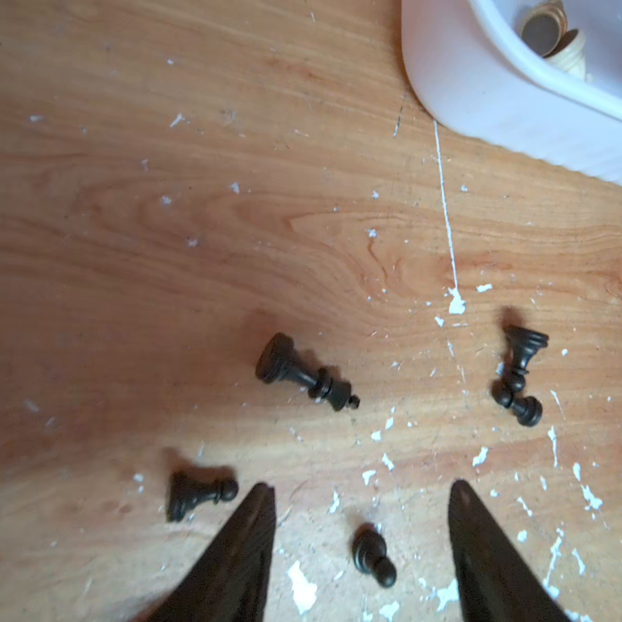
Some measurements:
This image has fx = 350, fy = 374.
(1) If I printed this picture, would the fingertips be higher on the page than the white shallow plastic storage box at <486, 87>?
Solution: No.
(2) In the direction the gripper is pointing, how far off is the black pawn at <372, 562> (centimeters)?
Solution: 2 cm more.
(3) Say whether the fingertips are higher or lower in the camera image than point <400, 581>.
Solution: The fingertips are higher in the camera image.
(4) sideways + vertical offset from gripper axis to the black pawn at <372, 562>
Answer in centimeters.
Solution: Aligning the claw with the black pawn at <372, 562> in the gripper's own frame takes 1 cm to the right and 7 cm down.
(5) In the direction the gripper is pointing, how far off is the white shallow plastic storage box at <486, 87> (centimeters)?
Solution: 11 cm more.
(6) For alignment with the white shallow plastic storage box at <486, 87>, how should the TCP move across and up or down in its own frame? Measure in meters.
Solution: Go 0.05 m to the right and 0.10 m up.
